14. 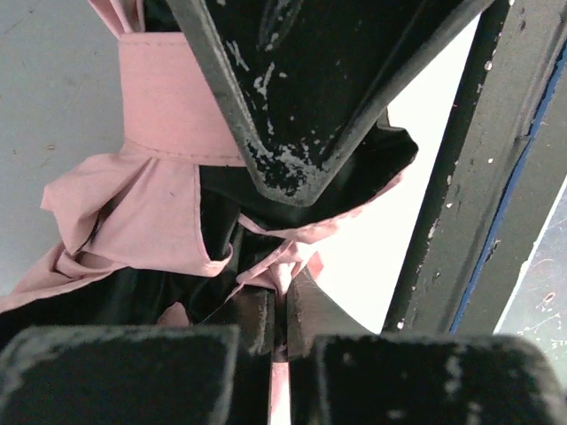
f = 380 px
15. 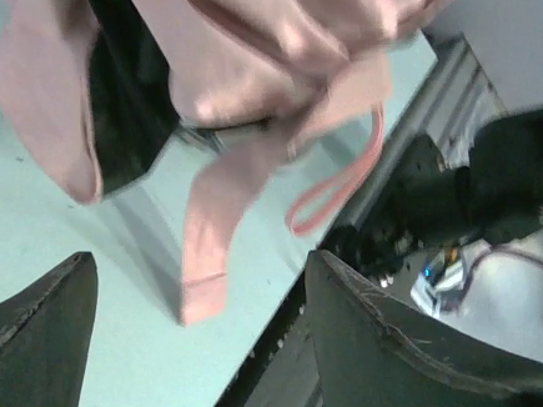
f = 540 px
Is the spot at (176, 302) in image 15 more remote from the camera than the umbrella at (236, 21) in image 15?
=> yes
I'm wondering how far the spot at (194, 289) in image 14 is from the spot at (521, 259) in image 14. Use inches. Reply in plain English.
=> Between the spot at (521, 259) in image 14 and the spot at (194, 289) in image 14, the distance is 11.9 inches.
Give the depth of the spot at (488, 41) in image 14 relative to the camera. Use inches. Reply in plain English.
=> The picture puts the spot at (488, 41) in image 14 at a depth of 8.0 inches.
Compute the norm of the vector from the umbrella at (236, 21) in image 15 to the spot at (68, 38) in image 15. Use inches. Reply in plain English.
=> The distance separating the umbrella at (236, 21) in image 15 and the spot at (68, 38) in image 15 is roughly 2.9 inches.
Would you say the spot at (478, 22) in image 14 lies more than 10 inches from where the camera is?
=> no
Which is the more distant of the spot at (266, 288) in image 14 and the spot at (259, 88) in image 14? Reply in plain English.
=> Of the pair the spot at (266, 288) in image 14 and the spot at (259, 88) in image 14, the one farther out is the spot at (266, 288) in image 14.
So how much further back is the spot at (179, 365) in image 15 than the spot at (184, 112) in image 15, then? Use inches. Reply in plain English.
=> The camera's distance to the spot at (179, 365) in image 15 is greater than its distance to the spot at (184, 112) in image 15 by 5.6 inches.
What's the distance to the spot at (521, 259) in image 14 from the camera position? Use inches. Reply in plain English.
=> The distance from the camera to the spot at (521, 259) in image 14 is 12.1 inches.
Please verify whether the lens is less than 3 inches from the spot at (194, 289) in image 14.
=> no
